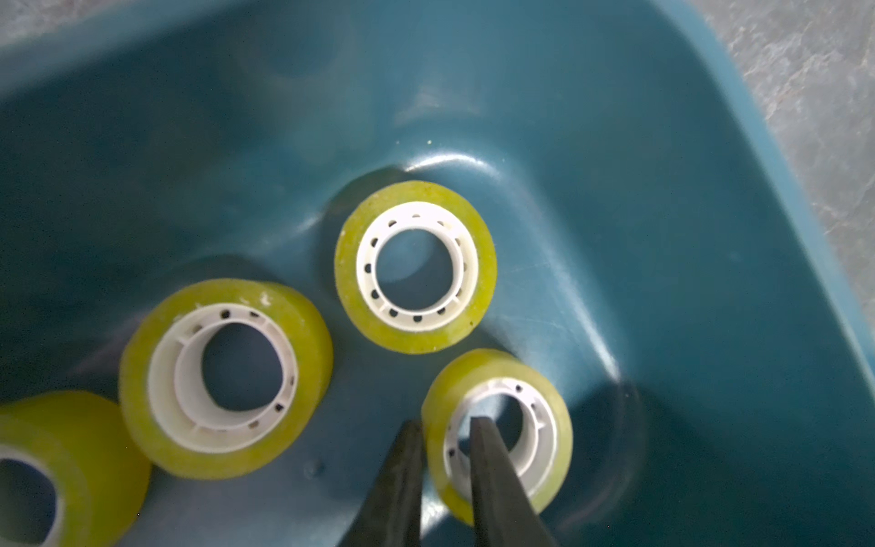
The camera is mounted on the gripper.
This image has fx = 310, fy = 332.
width (the yellow roll seen at <414, 203>) (inches) = 1.9
